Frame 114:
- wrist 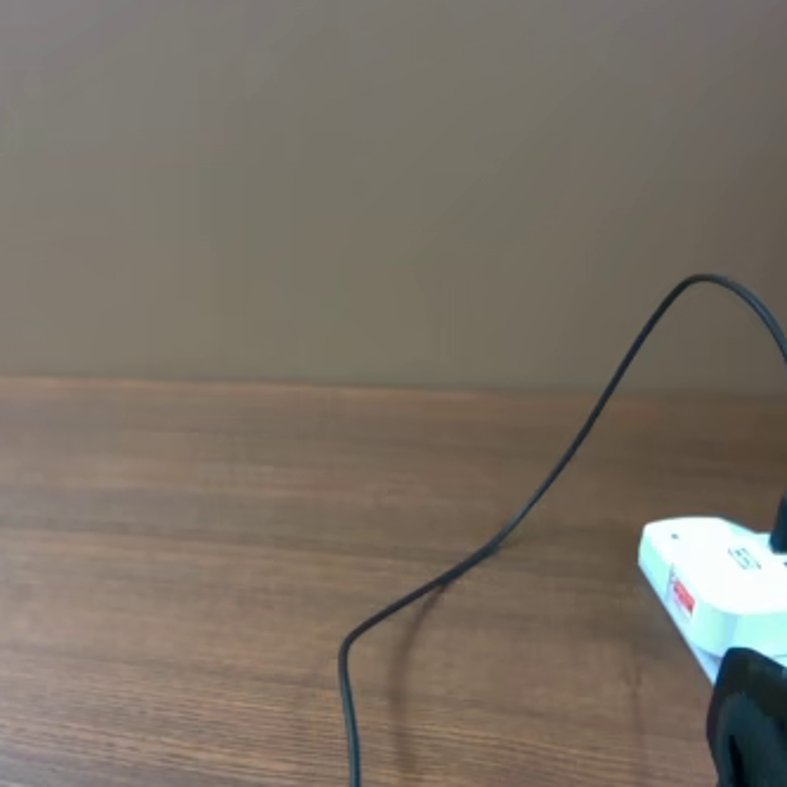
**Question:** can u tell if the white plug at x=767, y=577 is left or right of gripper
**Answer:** right

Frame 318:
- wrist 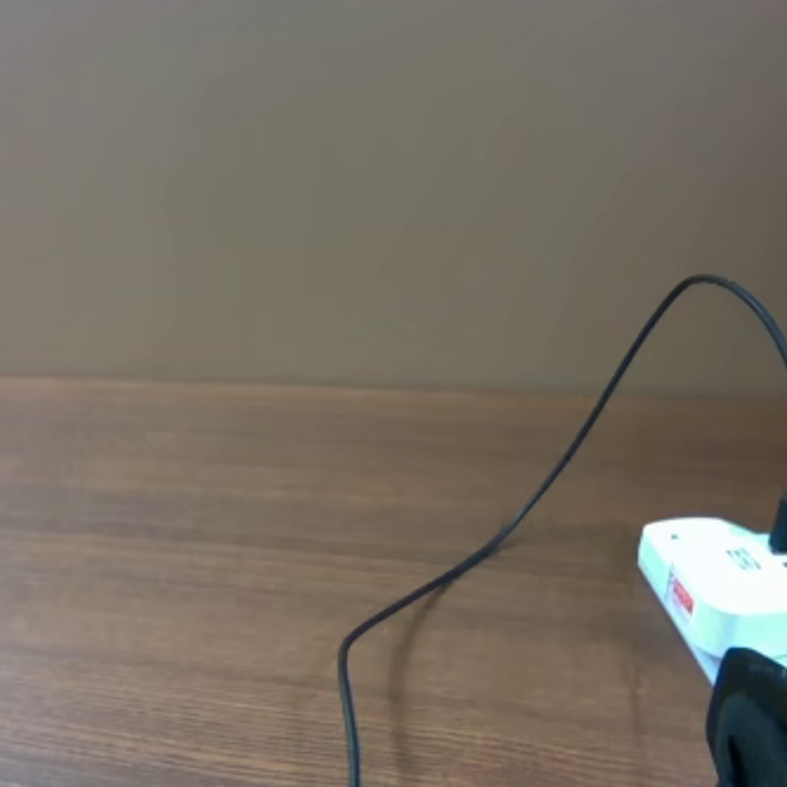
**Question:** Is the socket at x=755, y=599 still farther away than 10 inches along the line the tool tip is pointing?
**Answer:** no

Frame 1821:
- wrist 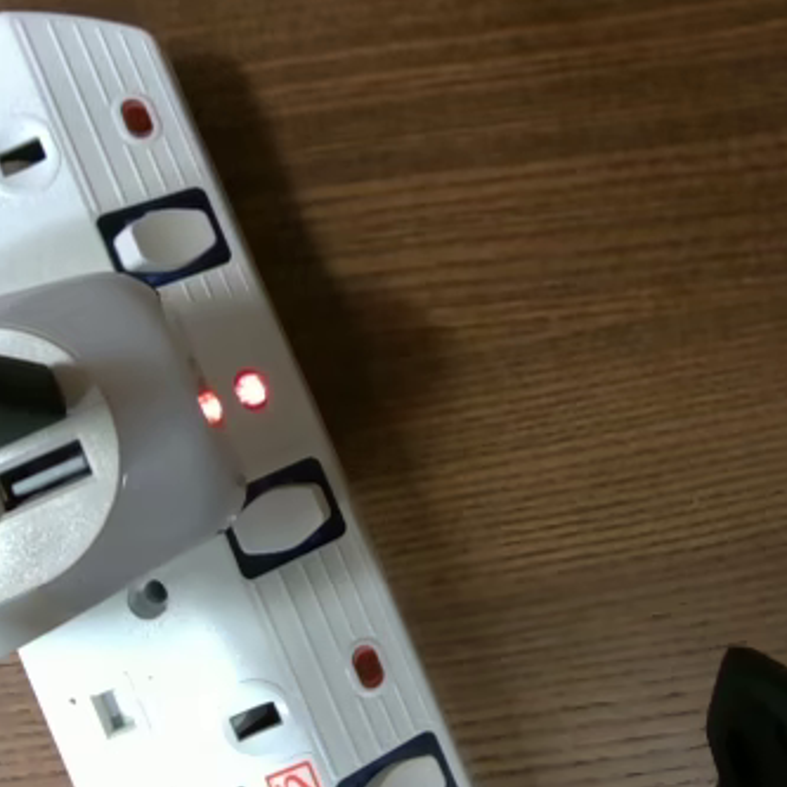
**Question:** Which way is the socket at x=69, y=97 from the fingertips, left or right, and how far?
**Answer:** 2.0 inches left, approximately.

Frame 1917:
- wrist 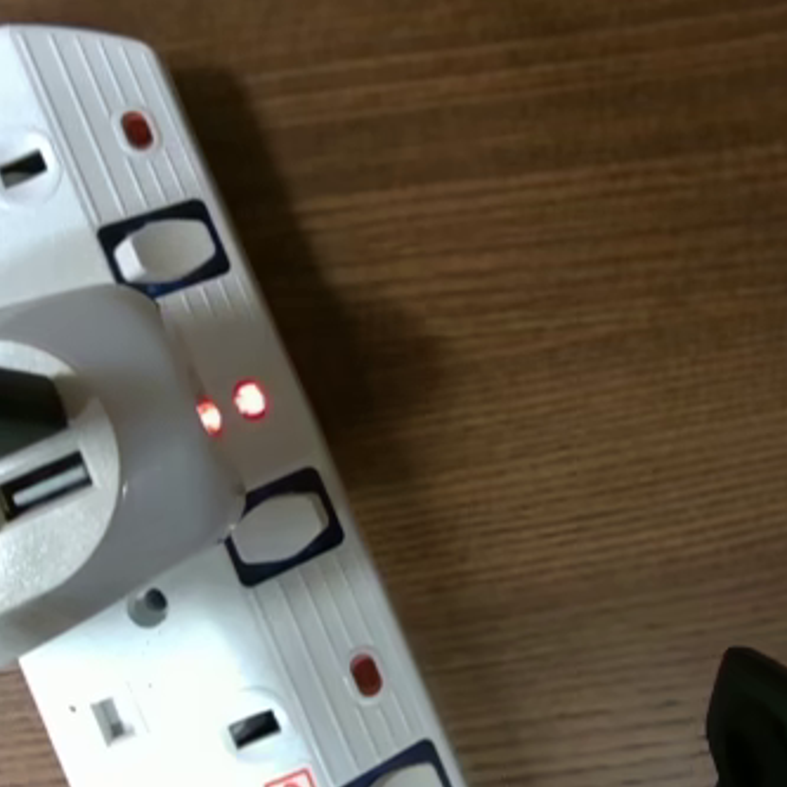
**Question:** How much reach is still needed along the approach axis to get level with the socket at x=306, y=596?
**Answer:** Around 1.6 inches forward.

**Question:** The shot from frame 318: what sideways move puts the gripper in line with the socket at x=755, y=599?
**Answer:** Approximately 6.4 inches right.

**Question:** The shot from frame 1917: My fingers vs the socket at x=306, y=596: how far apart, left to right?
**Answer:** Just about 0.3 inches left.

